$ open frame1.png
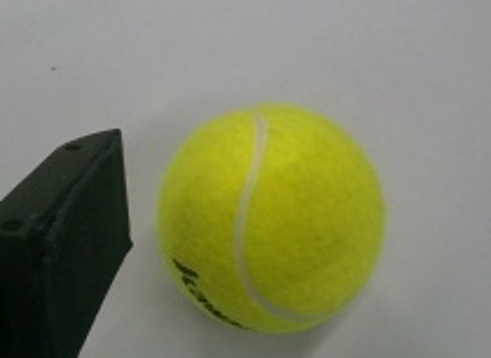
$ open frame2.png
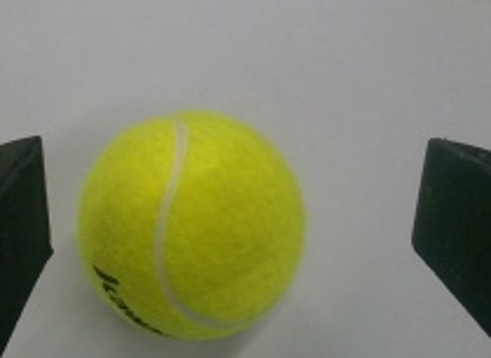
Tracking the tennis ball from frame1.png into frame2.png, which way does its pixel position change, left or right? left
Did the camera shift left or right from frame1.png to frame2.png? right
